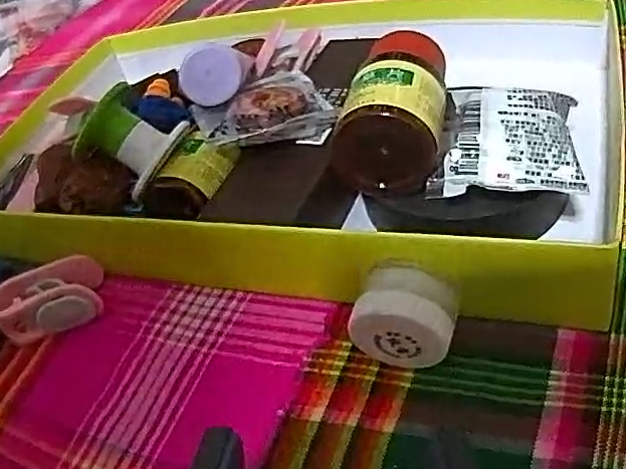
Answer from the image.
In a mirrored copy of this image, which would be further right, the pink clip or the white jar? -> the pink clip
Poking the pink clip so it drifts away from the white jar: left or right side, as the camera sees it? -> right
